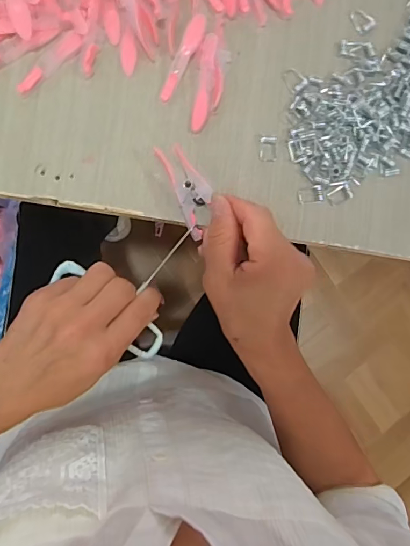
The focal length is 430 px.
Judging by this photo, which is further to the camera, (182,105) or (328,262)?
(328,262)

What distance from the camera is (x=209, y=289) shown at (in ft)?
1.058

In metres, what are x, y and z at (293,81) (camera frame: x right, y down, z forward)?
(0.077, -0.167, 0.377)

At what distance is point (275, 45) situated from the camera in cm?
37.9

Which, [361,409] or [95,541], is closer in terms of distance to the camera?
[95,541]

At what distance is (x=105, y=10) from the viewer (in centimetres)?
35.6

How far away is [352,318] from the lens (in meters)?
1.139

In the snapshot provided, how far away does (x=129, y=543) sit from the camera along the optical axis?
21.6 cm

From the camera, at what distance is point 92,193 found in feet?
1.157

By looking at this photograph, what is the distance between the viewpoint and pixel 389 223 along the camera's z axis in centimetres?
39.3

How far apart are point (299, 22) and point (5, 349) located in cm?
36.3

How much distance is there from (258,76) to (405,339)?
99.8 cm

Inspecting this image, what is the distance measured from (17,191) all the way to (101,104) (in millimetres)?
99

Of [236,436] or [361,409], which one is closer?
[236,436]

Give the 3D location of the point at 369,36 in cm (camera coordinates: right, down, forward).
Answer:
(15.1, -21.6, 39.3)

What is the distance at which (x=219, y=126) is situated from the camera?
1.216 ft

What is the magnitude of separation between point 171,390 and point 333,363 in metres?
0.803

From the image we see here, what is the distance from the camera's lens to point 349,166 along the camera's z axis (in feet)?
1.245

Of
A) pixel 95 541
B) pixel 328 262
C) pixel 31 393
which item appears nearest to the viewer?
pixel 95 541

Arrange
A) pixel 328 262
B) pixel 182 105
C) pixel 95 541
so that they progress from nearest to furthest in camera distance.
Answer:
pixel 95 541 < pixel 182 105 < pixel 328 262

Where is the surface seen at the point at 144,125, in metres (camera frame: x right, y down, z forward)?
(-0.051, -0.123, 0.362)

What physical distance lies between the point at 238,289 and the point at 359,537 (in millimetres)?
191

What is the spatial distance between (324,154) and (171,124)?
0.134 m
